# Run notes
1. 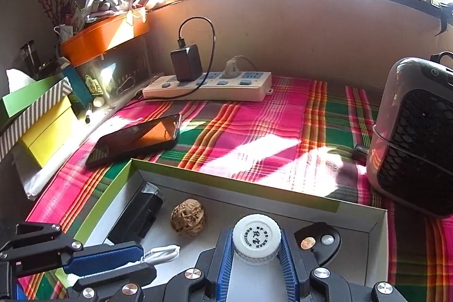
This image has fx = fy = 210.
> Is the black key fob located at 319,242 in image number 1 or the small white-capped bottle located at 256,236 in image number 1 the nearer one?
The closer one is the small white-capped bottle.
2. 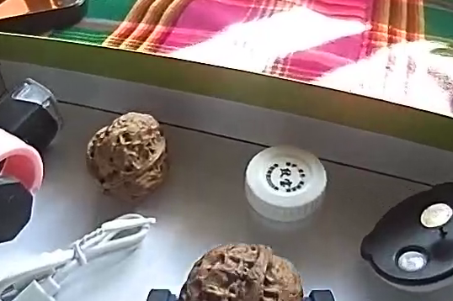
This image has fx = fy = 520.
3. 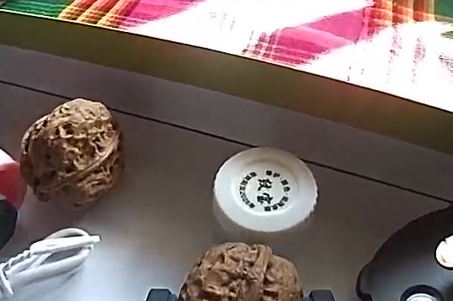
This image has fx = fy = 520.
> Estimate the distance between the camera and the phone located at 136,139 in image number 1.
I'd say 26 centimeters.
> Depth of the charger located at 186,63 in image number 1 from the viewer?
About 32 centimeters from the camera.
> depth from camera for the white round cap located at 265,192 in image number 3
About 13 centimeters.
